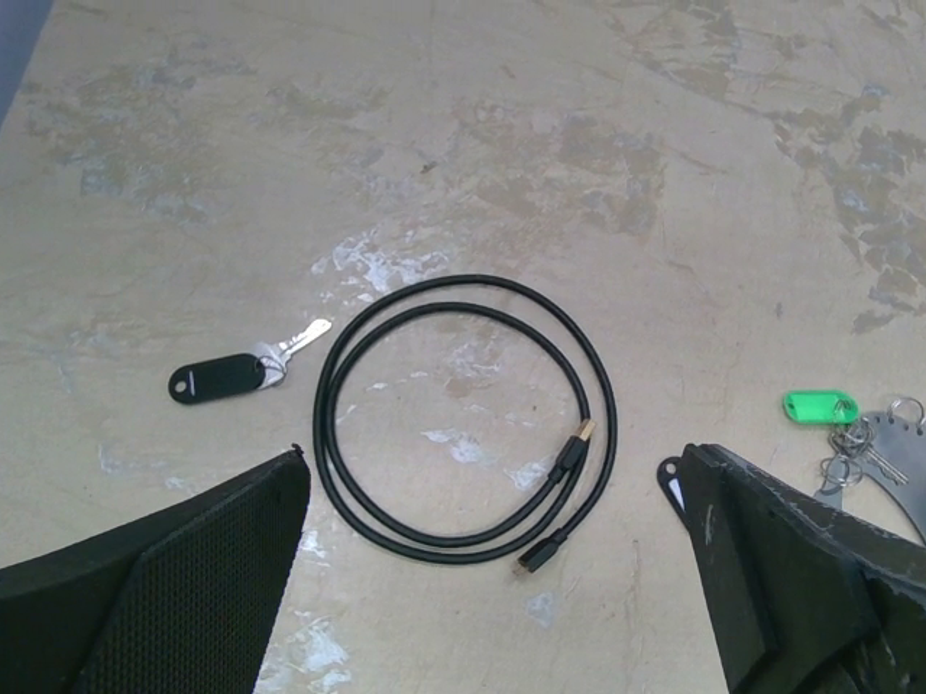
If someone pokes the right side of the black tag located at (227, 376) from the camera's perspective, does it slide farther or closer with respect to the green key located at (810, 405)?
Farther
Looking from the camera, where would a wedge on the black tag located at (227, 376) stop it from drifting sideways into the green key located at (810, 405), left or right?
Right
